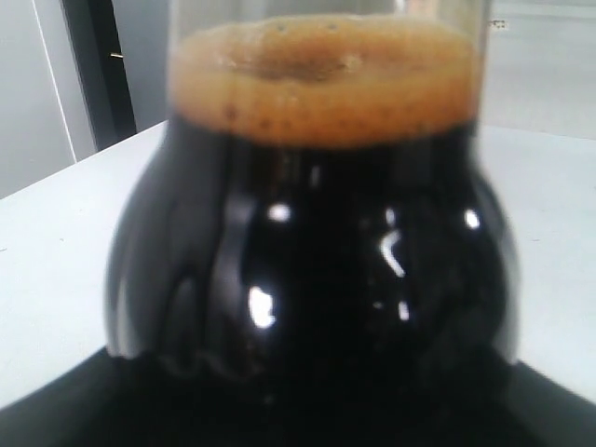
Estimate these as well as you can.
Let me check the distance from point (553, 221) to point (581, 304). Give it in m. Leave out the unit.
0.100
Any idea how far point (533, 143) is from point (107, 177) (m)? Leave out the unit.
0.450
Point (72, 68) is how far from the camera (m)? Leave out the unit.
0.864
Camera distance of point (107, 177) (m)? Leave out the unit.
0.439
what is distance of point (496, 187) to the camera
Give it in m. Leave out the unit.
0.421
